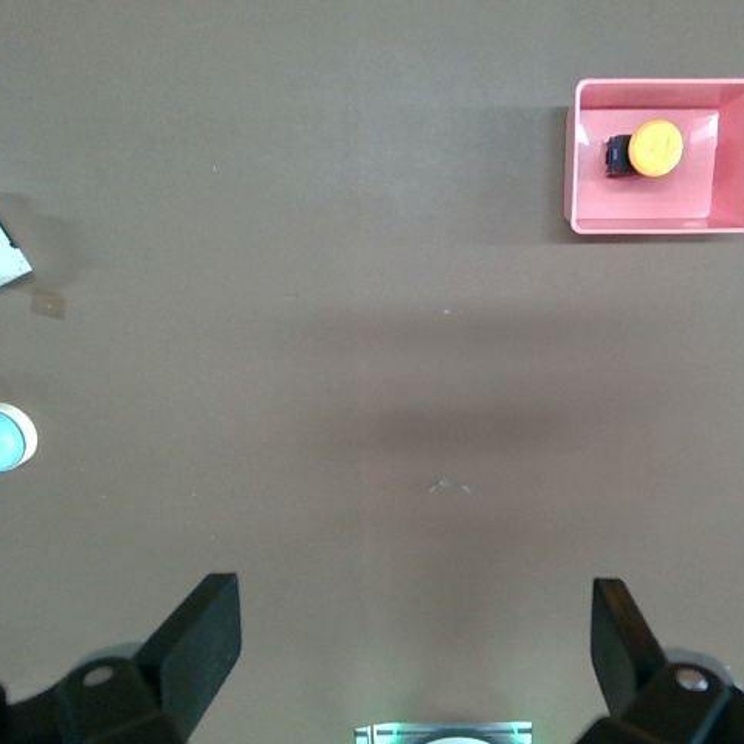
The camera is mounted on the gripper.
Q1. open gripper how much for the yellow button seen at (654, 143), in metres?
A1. 0.040 metres

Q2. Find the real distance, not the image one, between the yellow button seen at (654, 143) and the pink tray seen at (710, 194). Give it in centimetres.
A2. 11.5 centimetres

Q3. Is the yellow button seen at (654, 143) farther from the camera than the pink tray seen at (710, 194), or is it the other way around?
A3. The pink tray

